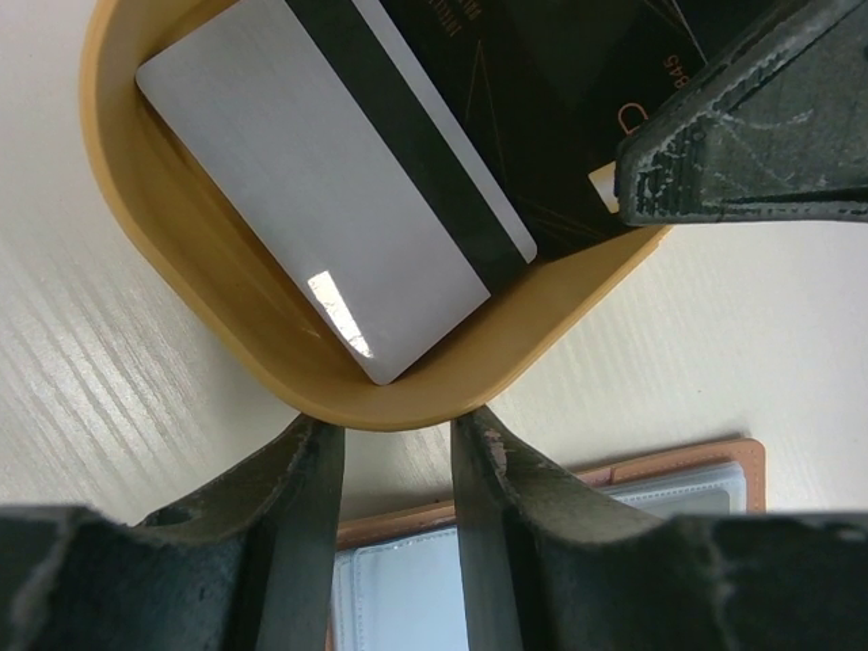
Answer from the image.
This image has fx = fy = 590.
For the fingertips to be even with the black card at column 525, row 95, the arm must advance 4.8 cm.
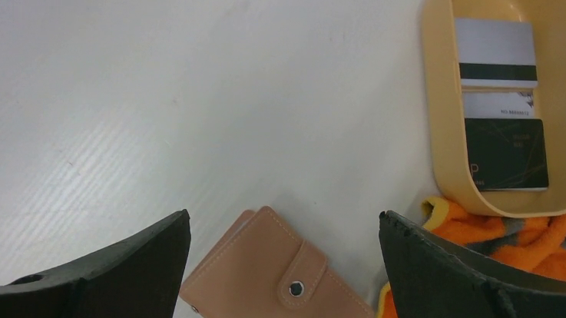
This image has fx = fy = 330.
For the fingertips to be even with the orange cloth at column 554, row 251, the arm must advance 2.0 cm.
